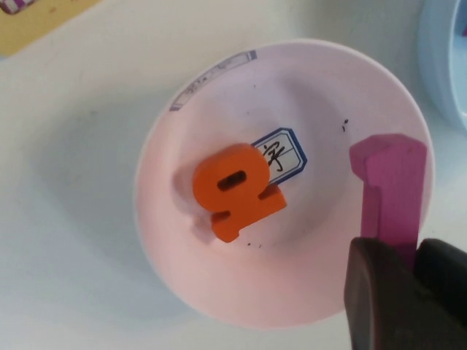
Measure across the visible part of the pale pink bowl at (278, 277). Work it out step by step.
True span ≈ 11.2 cm
Edges: (177, 294), (380, 65)
Apparent span = sqrt((380 - 177)^2 + (294 - 65)^2) = 306 px
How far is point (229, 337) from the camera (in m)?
0.237
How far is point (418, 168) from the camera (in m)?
0.106
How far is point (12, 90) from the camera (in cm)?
19.1
